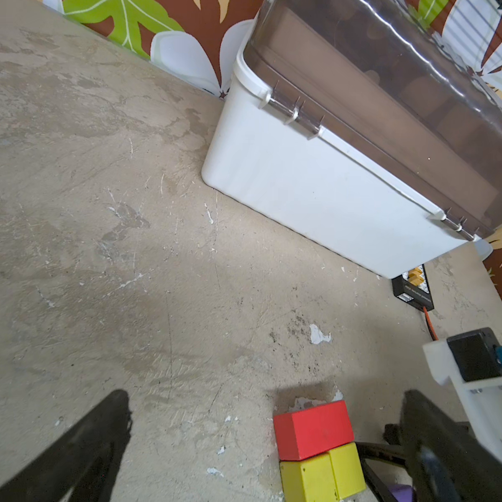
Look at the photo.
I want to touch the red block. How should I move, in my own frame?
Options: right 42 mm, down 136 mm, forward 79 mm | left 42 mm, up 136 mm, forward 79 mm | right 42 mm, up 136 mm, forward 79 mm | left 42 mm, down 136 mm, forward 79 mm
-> right 42 mm, down 136 mm, forward 79 mm
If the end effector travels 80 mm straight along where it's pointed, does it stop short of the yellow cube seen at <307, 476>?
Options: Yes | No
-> No
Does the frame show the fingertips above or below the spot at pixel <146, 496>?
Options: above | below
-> above
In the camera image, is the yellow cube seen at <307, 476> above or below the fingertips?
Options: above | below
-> below
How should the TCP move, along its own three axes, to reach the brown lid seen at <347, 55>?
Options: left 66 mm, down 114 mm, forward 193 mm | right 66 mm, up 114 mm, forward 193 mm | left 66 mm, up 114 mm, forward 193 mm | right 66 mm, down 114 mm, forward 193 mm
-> right 66 mm, up 114 mm, forward 193 mm
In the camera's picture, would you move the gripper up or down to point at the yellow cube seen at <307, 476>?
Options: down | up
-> down
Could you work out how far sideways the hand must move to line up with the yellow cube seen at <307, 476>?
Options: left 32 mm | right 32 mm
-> right 32 mm
